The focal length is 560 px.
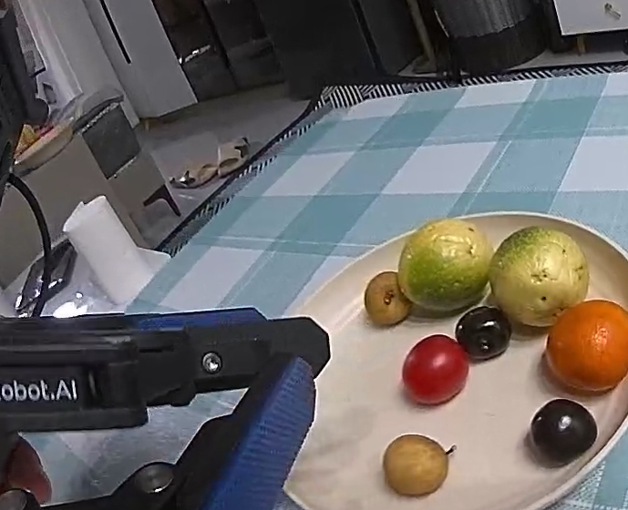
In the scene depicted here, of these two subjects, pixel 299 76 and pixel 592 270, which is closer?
pixel 592 270

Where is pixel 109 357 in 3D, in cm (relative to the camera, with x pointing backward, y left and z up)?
(-12.4, 4.9, -2.3)

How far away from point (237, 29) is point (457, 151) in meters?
2.34

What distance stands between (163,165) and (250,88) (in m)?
0.59

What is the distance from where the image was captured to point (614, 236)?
0.28m

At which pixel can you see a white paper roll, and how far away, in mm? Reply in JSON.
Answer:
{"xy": [106, 233], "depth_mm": 691}

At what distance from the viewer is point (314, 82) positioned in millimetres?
2260

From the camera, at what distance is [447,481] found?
22.0 centimetres

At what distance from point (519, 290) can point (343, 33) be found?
1.95 metres

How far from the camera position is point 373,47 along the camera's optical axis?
1967 mm

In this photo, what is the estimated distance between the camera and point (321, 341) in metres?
0.17

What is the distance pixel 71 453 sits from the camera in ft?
1.21

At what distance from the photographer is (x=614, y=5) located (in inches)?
53.09

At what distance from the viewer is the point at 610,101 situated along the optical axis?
0.40 m

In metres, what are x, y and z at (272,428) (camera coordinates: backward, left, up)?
(-0.107, 0.010, -0.034)

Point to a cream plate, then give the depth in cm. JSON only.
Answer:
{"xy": [508, 475], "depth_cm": 20.7}

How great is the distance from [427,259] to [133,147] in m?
1.71

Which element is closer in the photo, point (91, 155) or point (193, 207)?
point (91, 155)

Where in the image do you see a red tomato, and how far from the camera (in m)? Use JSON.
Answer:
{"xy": [436, 367], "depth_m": 0.242}

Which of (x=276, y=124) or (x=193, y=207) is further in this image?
(x=276, y=124)
